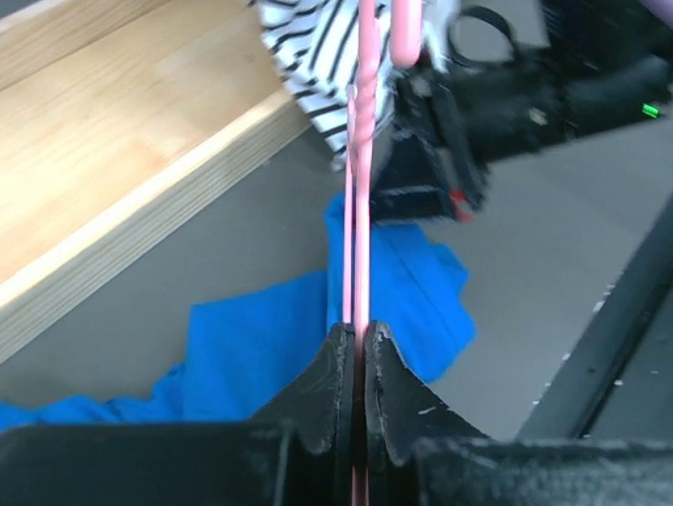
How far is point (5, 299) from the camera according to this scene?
33.1cm

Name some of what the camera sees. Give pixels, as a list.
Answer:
- pink hanger (359, 202)

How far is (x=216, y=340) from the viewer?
33.8 cm

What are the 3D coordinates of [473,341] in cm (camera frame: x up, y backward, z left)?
(-6.9, -39.2, -10.7)

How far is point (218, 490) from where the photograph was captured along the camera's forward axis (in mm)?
31

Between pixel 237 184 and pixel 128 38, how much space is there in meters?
0.207

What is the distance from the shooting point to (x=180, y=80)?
1.630 feet

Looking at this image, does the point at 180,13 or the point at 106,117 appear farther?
the point at 180,13

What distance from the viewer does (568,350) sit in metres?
0.394

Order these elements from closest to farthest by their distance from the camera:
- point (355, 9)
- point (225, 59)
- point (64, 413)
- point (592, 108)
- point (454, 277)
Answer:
point (592, 108)
point (64, 413)
point (454, 277)
point (355, 9)
point (225, 59)

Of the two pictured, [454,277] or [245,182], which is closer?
[454,277]

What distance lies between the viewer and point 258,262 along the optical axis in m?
0.414

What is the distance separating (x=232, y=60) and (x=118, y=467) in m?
0.530

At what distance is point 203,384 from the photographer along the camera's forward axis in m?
0.322

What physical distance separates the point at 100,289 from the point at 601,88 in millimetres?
361

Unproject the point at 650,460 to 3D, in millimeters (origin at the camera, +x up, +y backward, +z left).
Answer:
(-13, -31, -20)

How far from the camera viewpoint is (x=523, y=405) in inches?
14.56

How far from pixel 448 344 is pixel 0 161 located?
15.54 inches
